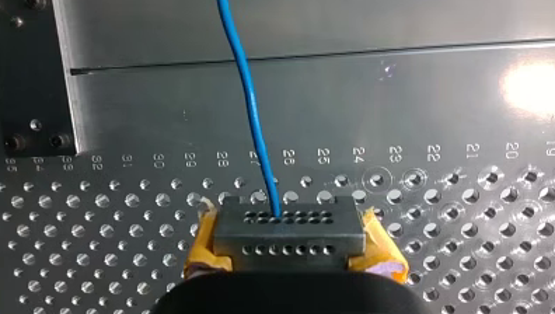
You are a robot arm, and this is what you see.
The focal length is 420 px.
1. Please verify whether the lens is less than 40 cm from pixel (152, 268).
yes
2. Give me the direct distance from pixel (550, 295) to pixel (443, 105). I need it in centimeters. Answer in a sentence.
The direct distance between pixel (550, 295) and pixel (443, 105) works out to 12.6 cm.
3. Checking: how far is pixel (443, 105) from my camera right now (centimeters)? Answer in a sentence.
Pixel (443, 105) is at a depth of 22.6 cm.
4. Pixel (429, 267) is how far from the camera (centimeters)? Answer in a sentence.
Pixel (429, 267) is at a depth of 24.6 cm.
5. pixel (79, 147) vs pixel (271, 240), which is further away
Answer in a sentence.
For pixel (79, 147) versus pixel (271, 240), the deeper object is pixel (79, 147).
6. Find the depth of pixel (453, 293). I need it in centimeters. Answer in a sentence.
From the viewpoint of this photo, pixel (453, 293) is 24.6 cm away.
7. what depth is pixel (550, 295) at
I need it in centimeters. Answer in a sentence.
Measured from the camera, pixel (550, 295) is 23.8 cm away.
